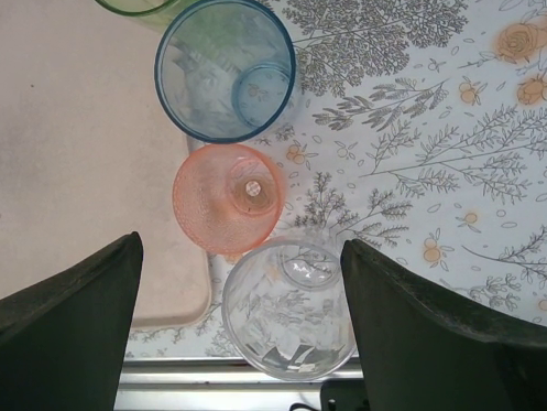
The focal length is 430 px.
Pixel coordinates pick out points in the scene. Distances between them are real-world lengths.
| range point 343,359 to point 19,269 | 36 centimeters |
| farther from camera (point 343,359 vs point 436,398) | Point 343,359 |
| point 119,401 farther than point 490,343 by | 38 centimeters |
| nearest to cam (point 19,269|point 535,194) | Point 535,194 |
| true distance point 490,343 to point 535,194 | 34 centimeters |
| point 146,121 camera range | 39 centimeters |
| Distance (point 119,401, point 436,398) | 44 centimeters |
